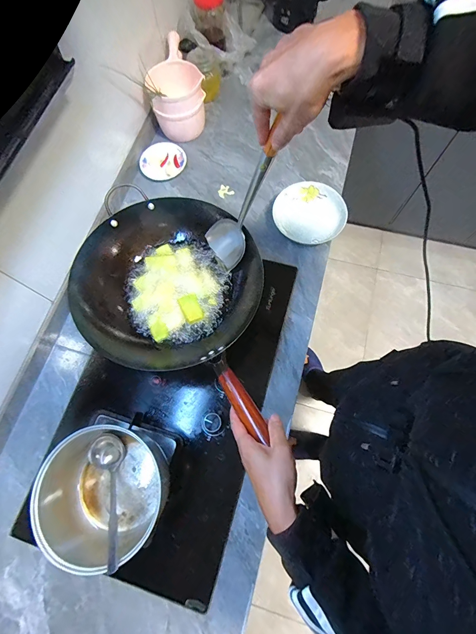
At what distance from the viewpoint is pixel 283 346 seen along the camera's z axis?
706 millimetres

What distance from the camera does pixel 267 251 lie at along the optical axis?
76.3 cm

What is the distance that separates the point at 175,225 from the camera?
675 millimetres

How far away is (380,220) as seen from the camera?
1498mm

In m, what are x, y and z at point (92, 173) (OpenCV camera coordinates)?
(-0.398, -0.391, 0.831)

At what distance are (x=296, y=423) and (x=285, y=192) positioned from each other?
3.215 ft

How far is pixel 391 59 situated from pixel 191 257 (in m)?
0.49

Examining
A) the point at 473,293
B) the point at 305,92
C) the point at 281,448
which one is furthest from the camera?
the point at 473,293

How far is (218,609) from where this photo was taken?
551 millimetres

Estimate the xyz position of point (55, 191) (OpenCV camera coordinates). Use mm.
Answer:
(-449, -309, 750)

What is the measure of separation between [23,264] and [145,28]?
24.87 inches

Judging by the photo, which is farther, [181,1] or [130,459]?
[181,1]

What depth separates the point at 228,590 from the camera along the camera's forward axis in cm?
55.7

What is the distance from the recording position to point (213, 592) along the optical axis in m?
0.56

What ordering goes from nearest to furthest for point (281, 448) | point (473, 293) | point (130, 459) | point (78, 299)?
point (281, 448) < point (78, 299) < point (130, 459) < point (473, 293)

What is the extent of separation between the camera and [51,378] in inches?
27.60

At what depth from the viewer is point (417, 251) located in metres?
1.46

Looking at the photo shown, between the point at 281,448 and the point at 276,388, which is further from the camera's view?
the point at 276,388

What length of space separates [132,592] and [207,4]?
4.447 ft

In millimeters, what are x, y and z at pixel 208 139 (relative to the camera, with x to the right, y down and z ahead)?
(-86, -513, 876)

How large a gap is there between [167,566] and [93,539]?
0.522 feet

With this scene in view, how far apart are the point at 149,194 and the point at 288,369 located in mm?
591
